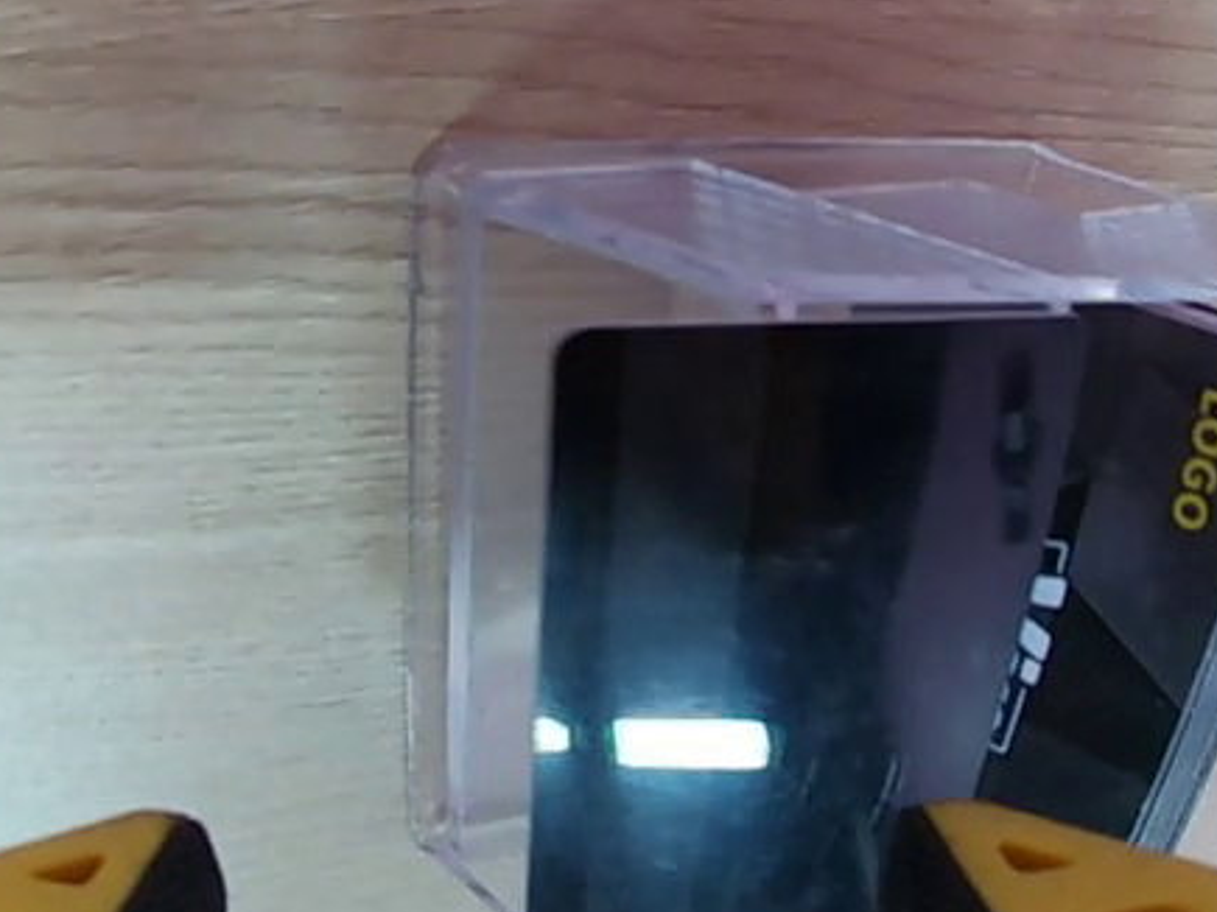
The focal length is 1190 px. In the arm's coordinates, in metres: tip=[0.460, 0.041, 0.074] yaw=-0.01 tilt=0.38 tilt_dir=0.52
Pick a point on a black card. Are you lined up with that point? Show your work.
Black card: pixel (795, 530)
Where the gripper would land: (394, 536)
Offset right in the picture ~ 0.029 m
Offset up in the picture ~ 0.019 m
Picture right, in the arm's axes = (cos(yaw), sin(yaw)) = (cos(-0.01), sin(-0.01)) = (1.000, -0.010)
Picture up, in the arm's axes = (-sin(yaw), cos(yaw)) = (0.010, 1.000)
Move = offset right * picture right + offset up * picture up = 0.029 * (1.000, -0.010) + 0.019 * (0.010, 1.000) = (0.029, 0.019) m
Target = tip + move = (0.460, 0.041) + (0.029, 0.019) = (0.489, 0.060) m
Distance to move = sqrt(0.029**2 + 0.019**2) = 0.035 m
Lined up (within 0.02 m)? 0.035 >= 0.02, so no
